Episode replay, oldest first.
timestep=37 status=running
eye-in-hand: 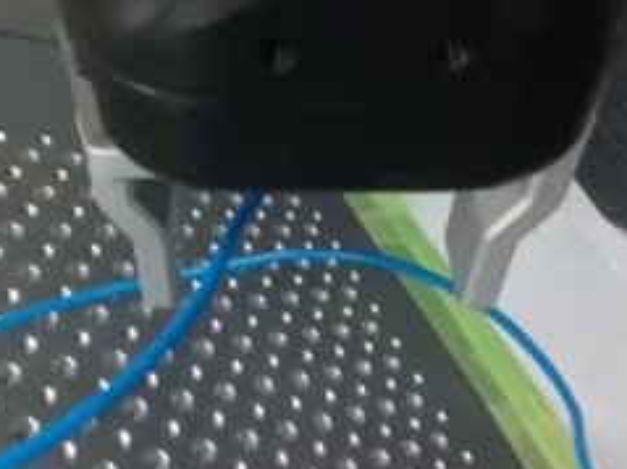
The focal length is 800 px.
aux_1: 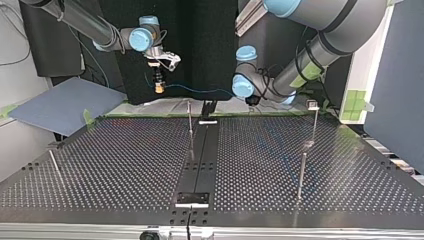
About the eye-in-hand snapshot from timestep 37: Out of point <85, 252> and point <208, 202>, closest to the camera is point <85, 252>.
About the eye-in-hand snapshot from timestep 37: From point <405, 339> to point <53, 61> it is 0.215 meters.
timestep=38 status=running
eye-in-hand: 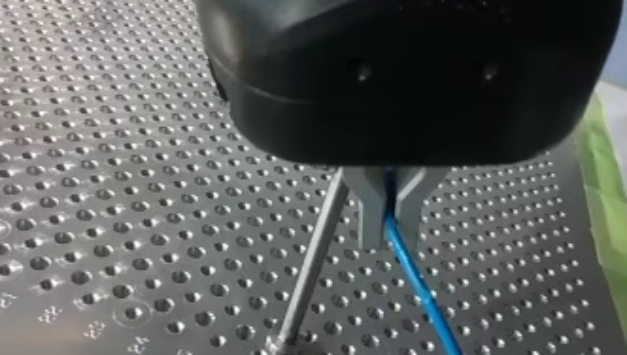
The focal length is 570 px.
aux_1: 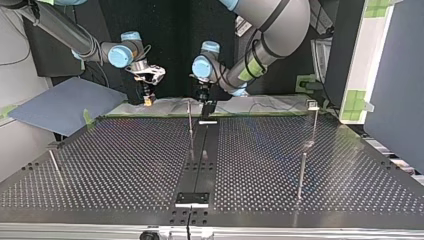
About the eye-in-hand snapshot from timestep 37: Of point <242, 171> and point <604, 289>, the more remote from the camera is point <604, 289>.
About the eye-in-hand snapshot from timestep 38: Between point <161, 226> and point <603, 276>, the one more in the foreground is point <161, 226>.
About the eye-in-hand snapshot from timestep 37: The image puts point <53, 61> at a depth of 0.375 meters.
